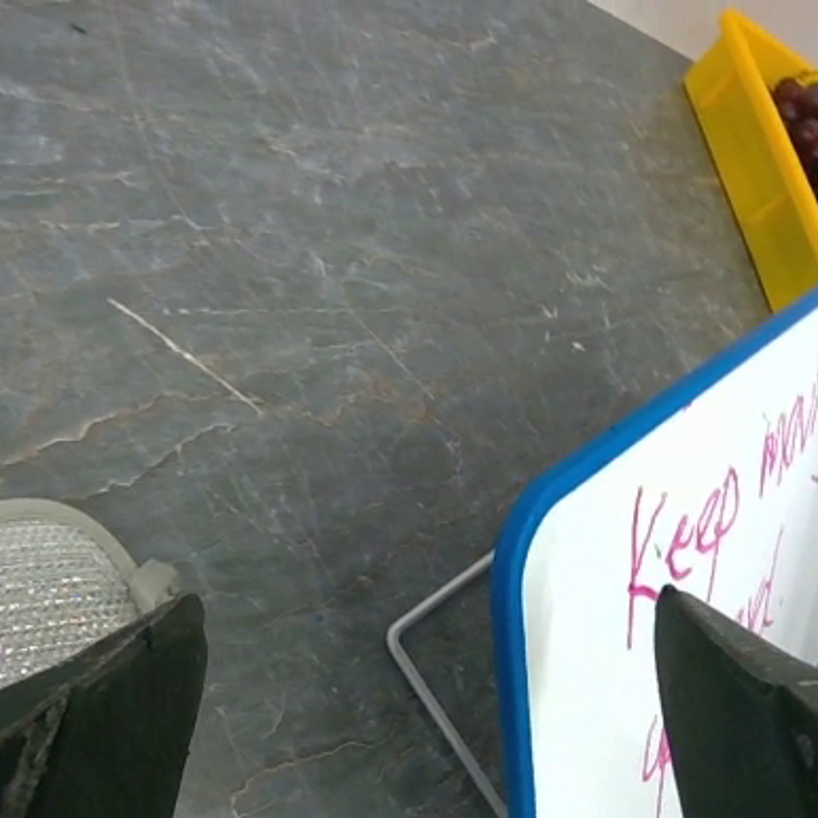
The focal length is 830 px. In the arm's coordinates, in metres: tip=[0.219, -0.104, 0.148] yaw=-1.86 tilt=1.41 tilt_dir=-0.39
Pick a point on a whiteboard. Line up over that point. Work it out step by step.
Whiteboard: at (719, 492)
Where the gripper would land: (175, 767)
Offset right in the picture ~ 0.118 m
Offset up in the picture ~ 0.074 m
Picture right, in the arm's axes = (cos(yaw), sin(yaw)) = (cos(-1.86), sin(-1.86)) = (-0.285, -0.958)
Picture up, in the arm's axes = (-sin(yaw), cos(yaw)) = (0.958, -0.285)
Move = offset right * picture right + offset up * picture up = 0.118 * (-0.285, -0.958) + 0.074 * (0.958, -0.285) = (0.037, -0.134) m
Target = tip + move = (0.219, -0.104) + (0.037, -0.134) = (0.256, -0.238) m
Distance to move = sqrt(0.037**2 + (-0.134)**2) = 0.139 m
Lined up before the move (within 0.02 m)? 0.139 >= 0.02, so no
